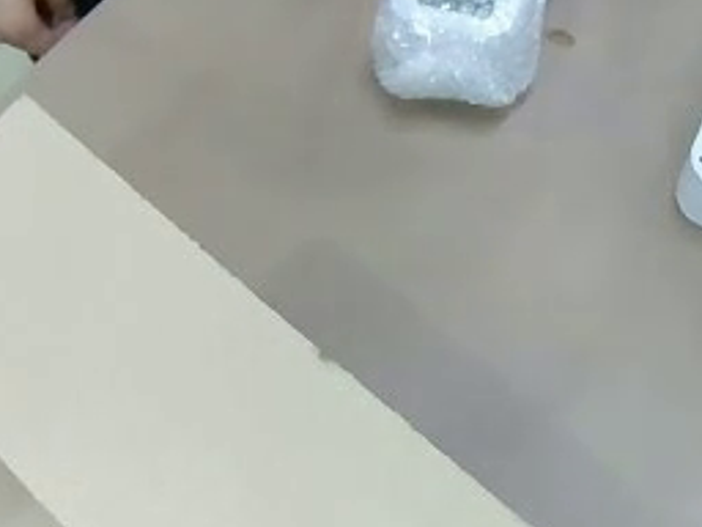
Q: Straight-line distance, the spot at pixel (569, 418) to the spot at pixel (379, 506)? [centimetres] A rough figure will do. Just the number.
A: 15
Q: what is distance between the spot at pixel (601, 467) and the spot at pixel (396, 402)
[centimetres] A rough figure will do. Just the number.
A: 11
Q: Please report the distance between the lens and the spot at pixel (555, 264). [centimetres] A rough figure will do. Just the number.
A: 50
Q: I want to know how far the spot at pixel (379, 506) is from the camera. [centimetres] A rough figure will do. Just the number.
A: 36
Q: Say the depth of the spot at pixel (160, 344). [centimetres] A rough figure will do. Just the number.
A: 40
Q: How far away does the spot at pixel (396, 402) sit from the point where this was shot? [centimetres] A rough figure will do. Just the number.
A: 48
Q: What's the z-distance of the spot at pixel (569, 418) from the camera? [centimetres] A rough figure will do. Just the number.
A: 47
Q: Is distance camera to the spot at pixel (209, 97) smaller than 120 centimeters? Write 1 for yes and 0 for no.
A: 1
